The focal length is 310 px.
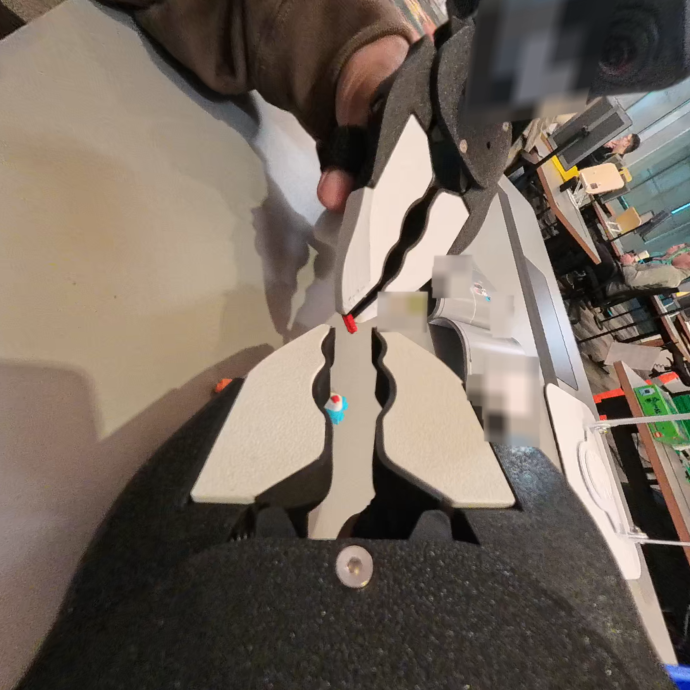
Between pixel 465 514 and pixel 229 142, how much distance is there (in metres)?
0.274

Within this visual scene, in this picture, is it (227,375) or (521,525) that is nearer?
(521,525)

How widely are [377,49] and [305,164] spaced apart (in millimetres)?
121

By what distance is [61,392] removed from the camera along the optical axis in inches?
5.06

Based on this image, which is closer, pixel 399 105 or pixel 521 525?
pixel 521 525

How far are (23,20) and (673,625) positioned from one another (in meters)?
2.002

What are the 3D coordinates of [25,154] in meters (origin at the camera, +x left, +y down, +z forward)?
(0.149, -0.090, 0.153)

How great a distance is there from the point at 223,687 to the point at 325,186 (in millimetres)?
169

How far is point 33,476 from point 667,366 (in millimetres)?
6918

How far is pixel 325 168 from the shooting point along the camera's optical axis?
163 millimetres

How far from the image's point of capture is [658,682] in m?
0.041

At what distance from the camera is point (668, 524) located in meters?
1.209

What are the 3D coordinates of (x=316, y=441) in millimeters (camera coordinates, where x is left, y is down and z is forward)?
(7, 23, 75)

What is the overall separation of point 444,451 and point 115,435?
0.134 meters

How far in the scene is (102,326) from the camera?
145 mm

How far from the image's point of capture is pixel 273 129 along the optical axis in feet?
0.889

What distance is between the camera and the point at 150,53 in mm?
218

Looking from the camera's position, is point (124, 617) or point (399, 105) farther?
point (399, 105)

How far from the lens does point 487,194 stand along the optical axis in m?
0.183

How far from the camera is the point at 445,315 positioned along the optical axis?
1.002 ft

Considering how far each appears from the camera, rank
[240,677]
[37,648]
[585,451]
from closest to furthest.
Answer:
[240,677] → [37,648] → [585,451]

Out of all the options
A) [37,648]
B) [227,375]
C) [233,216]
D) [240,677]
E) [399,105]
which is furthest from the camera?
[233,216]

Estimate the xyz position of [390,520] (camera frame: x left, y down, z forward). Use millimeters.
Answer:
(-29, 109, 193)
